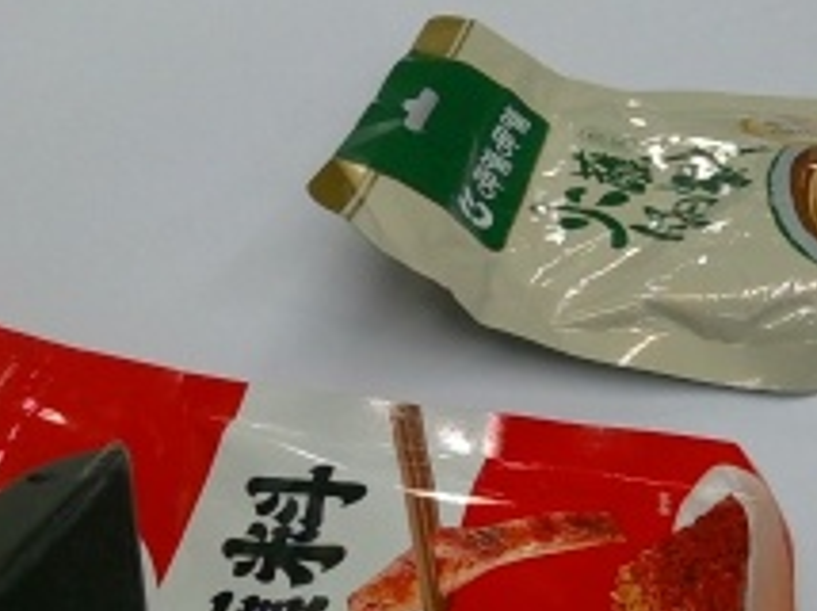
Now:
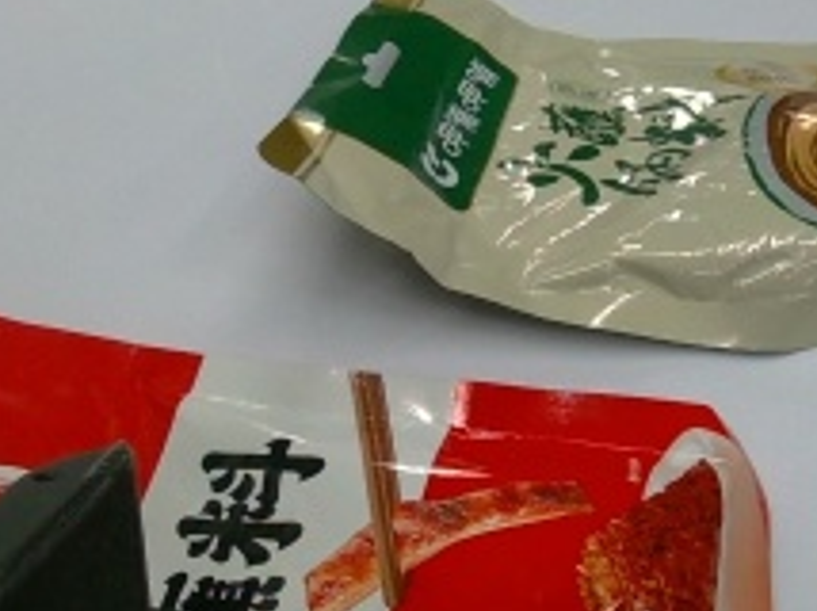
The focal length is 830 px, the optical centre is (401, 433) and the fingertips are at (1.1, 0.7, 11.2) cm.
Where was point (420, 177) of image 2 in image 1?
[457, 218]
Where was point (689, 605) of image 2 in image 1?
out of view
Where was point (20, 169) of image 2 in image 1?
[73, 201]
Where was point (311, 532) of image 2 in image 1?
[353, 555]
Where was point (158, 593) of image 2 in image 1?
out of view
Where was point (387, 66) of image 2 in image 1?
[426, 112]
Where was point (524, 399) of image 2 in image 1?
[558, 432]
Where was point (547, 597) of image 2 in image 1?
out of view
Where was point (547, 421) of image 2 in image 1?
[581, 455]
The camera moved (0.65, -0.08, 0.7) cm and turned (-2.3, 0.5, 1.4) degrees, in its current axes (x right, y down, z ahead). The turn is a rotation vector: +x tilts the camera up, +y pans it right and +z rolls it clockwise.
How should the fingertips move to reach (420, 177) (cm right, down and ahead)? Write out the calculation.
Same point in image 1: (457, 218)
Lens distortion: small
Corrected for the turn = (457, 218) rotated by (2.3, -0.5, -1.4) degrees = (445, 181)
Shift in x = 445 - 420 = 25 px
Pixels from centre = 445 - 401 = 44 px
Depth = (focal length × move right - pixels from centre × move ahead) / shift = (830 × 0.65 - 44 × 0.7) / 25 = (539.5 - 30.8) / 25 = 508.7 / 25 = 20.3 cm
Right of the camera = (x - centre x) × depth / focal length = (420 - 401) × 20.3 / 830 = 0.5 cm
Down from the camera = (y - centre y) × depth / focal length = (177 - 433) × 20.3 / 830 = -6.3 cm
From the fingertips = (right, down, depth) - fingertips = (0.5, -6.3, 20.3) - (1.1, 0.7, 11.2) = (-0.6, -7.0, 9.1) cm
Between the fingers? no
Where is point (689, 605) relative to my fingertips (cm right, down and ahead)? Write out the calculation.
Same point in image 1: out of view, so can't triangulate
Estimated depth ≈ 13.4 cm
Right of the camera = (x - centre x) × depth / focal length = (689 - 401) × 13.4 / 830 = 4.6 cm
Down from the camera = (y - centre y) × depth / focal length = (605 - 433) × 13.4 / 830 = 2.8 cm
From the fingertips = (right, down, depth) - fingertips = (4.6, 2.8, 13.4) - (1.1, 0.7, 11.2) = (3.5, 2.1, 2.2) cm
Between the fingers? no
